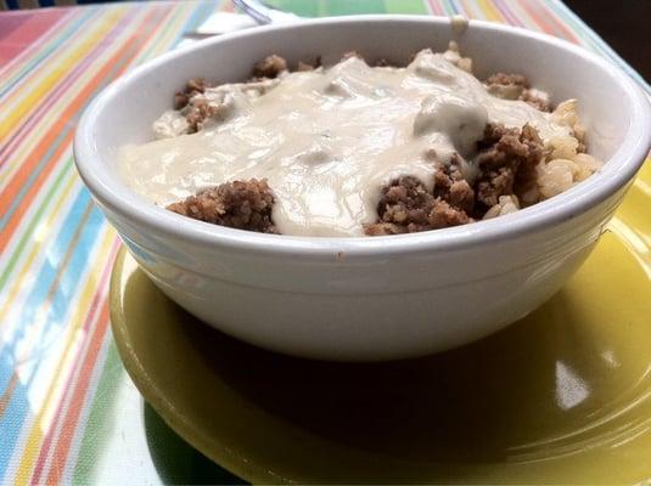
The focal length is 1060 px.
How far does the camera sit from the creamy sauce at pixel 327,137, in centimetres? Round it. Approx. 26cm
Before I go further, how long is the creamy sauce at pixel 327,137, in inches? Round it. Approx. 4in
